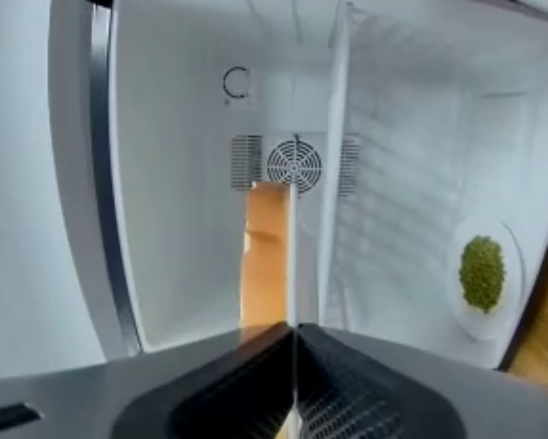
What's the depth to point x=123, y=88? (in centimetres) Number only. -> 22.1
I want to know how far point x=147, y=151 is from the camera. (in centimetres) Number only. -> 27.5
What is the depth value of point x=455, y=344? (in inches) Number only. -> 12.3
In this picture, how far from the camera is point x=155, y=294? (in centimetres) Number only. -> 31.9
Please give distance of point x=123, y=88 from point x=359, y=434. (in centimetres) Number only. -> 27.7
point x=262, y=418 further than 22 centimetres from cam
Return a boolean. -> False
